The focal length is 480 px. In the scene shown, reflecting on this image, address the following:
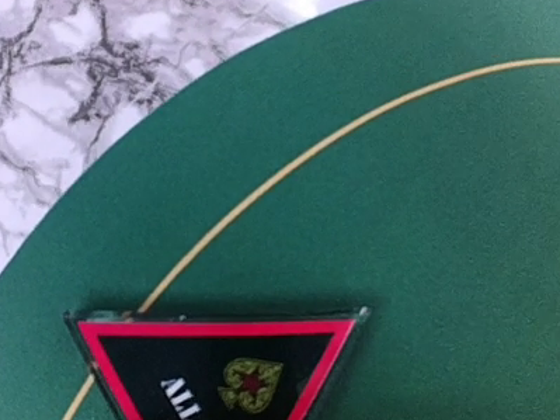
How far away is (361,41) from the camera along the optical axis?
13.8 cm

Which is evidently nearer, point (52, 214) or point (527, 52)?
point (52, 214)

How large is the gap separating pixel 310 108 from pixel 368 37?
0.105 ft

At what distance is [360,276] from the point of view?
116 millimetres

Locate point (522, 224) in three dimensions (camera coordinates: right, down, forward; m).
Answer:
(0.068, 0.003, 0.123)

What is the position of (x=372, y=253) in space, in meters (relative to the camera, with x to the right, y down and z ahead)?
(0.023, 0.011, 0.118)

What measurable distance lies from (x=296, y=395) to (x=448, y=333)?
0.04 meters

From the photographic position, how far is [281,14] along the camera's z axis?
14.1 cm

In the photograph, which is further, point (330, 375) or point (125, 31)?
point (125, 31)

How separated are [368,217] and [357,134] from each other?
23 millimetres

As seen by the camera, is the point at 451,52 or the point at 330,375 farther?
the point at 451,52

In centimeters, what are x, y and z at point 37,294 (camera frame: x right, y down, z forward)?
(-6.1, 2.1, 11.0)

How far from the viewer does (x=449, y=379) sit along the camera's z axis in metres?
0.11

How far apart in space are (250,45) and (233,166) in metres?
0.04

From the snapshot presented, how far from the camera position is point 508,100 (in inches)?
5.32

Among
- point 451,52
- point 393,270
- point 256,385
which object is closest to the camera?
point 256,385

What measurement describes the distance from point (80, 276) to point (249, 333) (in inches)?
1.80

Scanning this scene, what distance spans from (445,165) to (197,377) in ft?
0.28

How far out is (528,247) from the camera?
0.398 feet

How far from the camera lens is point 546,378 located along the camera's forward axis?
0.11 metres

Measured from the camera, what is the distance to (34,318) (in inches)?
4.25

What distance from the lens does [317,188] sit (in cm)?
12.3

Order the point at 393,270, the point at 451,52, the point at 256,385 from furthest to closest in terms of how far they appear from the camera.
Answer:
the point at 451,52 → the point at 393,270 → the point at 256,385
